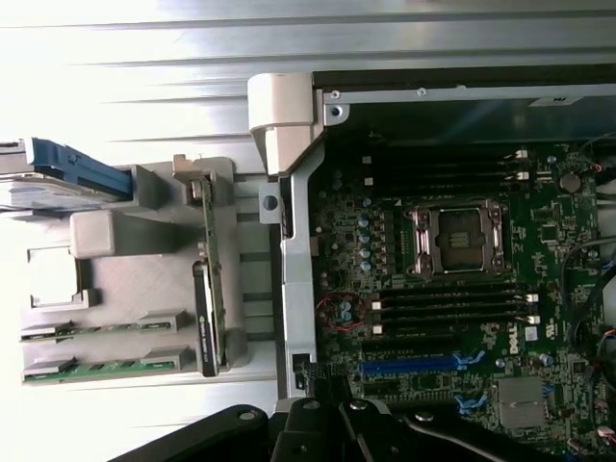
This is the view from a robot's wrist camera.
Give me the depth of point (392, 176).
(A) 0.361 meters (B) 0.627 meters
A
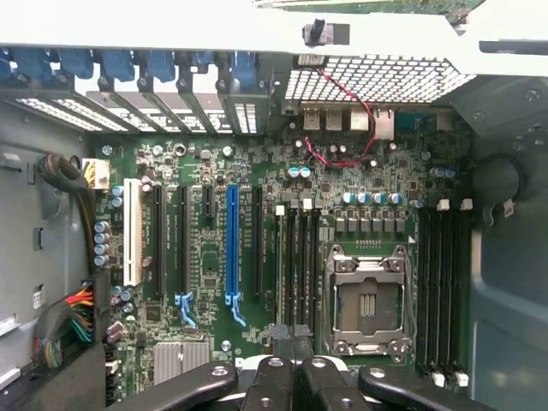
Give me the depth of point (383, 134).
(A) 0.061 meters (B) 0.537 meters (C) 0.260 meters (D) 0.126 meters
C
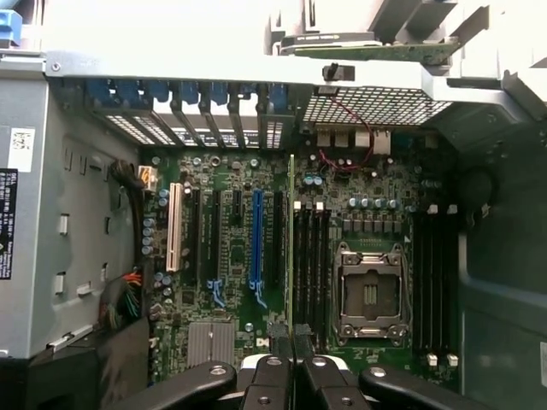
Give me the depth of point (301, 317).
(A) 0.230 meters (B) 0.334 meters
B
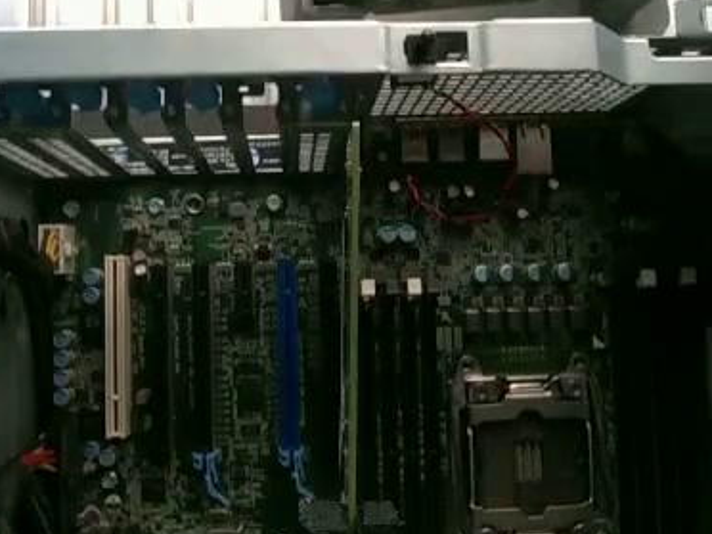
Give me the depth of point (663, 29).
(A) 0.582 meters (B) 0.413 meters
B
